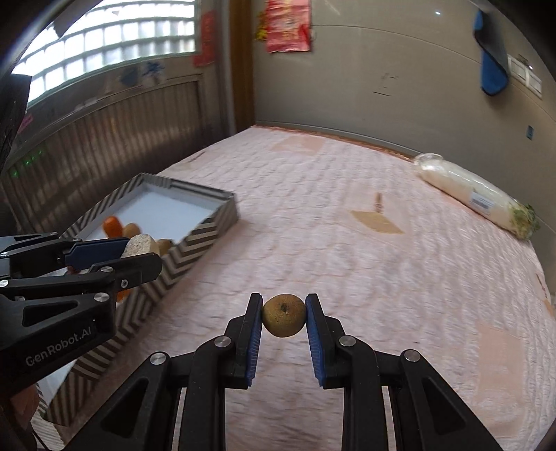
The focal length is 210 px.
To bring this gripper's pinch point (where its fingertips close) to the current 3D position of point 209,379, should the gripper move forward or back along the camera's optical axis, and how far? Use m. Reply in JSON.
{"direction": "back", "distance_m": 0.072}

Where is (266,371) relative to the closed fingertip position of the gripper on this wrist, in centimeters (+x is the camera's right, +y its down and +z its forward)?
(-1.1, 5.4, 0.7)

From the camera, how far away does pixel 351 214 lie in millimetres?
269

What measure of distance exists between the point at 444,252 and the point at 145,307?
34.2 cm

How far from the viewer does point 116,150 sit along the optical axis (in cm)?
37.0

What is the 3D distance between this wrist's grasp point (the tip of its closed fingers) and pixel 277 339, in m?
0.04

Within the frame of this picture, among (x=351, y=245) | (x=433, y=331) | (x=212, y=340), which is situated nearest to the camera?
(x=212, y=340)

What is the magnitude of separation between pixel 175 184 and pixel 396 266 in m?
0.31

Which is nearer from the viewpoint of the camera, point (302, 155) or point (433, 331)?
point (433, 331)

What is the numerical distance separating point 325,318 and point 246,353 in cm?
4.0

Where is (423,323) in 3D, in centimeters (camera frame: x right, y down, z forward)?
(13.3, 7.1, 15.5)

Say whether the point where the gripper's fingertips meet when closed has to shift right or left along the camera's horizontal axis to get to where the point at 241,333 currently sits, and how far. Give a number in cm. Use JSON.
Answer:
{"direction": "left", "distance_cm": 1.7}

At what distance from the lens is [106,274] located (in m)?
0.08

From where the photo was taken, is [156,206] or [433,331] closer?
[433,331]

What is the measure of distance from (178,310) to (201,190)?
0.516ft

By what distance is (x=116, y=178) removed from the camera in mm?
403

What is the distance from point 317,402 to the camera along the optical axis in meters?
0.12

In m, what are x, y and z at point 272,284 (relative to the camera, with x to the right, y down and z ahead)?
(-0.006, 0.034, 0.192)

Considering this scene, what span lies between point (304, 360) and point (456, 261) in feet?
0.75

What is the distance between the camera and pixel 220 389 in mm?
58

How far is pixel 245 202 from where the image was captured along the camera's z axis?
287 millimetres

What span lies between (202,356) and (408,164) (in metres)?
0.53

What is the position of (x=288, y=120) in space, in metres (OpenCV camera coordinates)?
(0.032, -0.462, 0.686)

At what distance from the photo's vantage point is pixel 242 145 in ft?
1.56

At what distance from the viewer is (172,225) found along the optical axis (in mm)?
252

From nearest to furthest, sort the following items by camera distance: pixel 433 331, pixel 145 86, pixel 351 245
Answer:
pixel 433 331
pixel 351 245
pixel 145 86

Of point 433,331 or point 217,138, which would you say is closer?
point 433,331
